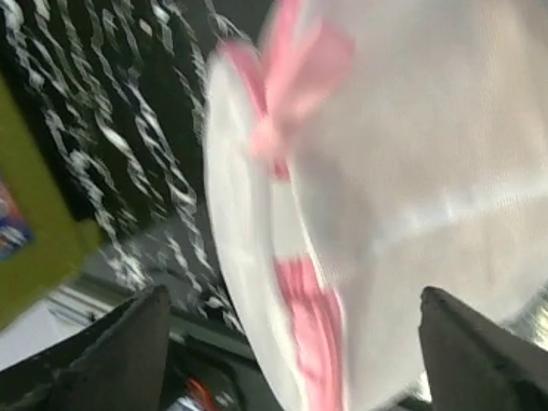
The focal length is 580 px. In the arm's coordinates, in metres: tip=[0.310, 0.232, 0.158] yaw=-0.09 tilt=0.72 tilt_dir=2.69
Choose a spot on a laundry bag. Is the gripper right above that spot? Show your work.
Laundry bag: pixel (418, 129)
Where the gripper would land: (360, 240)
Gap right in the image ~ 0.002 m
Gap up in the image ~ 0.026 m
Image right, in the arm's axes = (cos(yaw), sin(yaw)) = (cos(-0.09), sin(-0.09)) = (0.996, -0.090)
Image up, in the arm's axes = (-sin(yaw), cos(yaw)) = (0.090, 0.996)
Move = gap right * image right + gap up * image up = 0.002 * (0.996, -0.090) + 0.026 * (0.090, 0.996) = (0.004, 0.026) m
Target = tip + move = (0.310, 0.232) + (0.004, 0.026) = (0.314, 0.258) m
Distance to move = sqrt(0.004**2 + 0.026**2) = 0.026 m
Lined up (within 0.02 m)? 0.026 >= 0.02, so no
